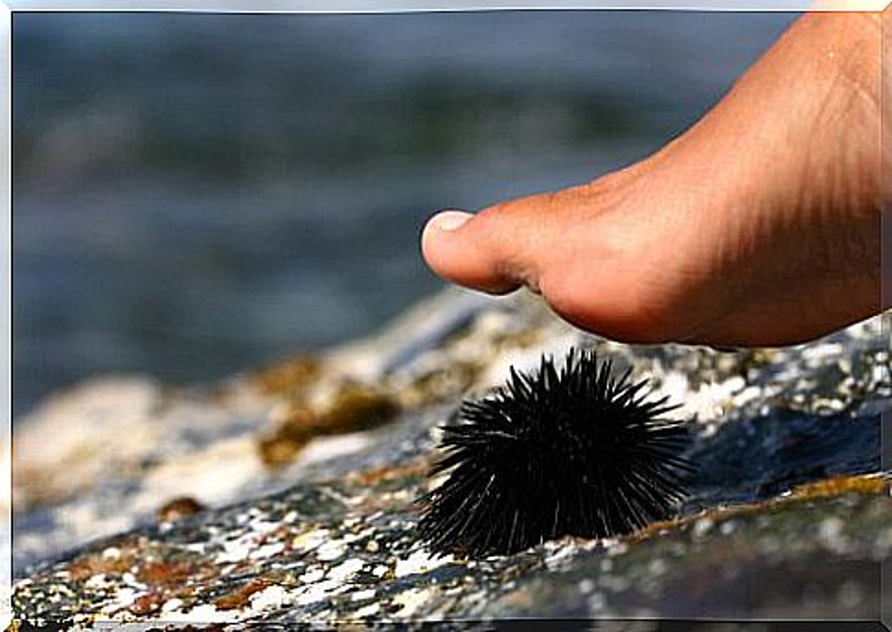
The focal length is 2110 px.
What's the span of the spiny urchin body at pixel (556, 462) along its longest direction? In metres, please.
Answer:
~0.105 metres.
